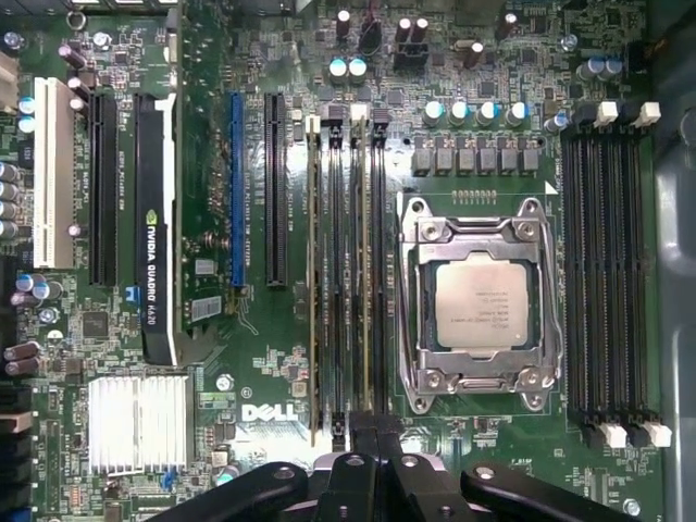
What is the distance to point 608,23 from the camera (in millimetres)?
214

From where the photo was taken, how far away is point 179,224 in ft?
0.447

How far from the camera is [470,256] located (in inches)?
7.98

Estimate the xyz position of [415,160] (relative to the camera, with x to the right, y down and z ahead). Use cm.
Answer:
(3.3, -5.1, 20.3)

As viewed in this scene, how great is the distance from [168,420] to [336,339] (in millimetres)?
84

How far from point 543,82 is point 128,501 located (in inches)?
11.25

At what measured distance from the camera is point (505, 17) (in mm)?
200

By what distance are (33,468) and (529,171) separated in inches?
10.83

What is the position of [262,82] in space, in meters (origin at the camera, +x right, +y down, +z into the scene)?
(-0.041, -0.090, 0.209)

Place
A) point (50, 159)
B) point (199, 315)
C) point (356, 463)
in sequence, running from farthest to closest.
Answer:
point (50, 159), point (199, 315), point (356, 463)

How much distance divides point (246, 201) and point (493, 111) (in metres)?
0.125

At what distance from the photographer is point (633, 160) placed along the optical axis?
0.208m

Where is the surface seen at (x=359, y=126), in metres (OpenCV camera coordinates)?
(0.006, -0.064, 0.194)

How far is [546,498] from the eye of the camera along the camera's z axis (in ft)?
0.307

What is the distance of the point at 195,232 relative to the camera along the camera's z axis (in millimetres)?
148

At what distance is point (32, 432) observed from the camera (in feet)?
0.660

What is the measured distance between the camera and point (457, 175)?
0.209 meters

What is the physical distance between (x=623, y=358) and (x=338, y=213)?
154 mm

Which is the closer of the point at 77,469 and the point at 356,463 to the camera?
the point at 356,463

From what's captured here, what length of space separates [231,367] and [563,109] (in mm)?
206

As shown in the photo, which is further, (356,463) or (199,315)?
(199,315)

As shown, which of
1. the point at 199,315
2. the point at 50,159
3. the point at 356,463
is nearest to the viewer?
the point at 356,463

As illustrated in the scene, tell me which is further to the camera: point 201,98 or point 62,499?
point 62,499
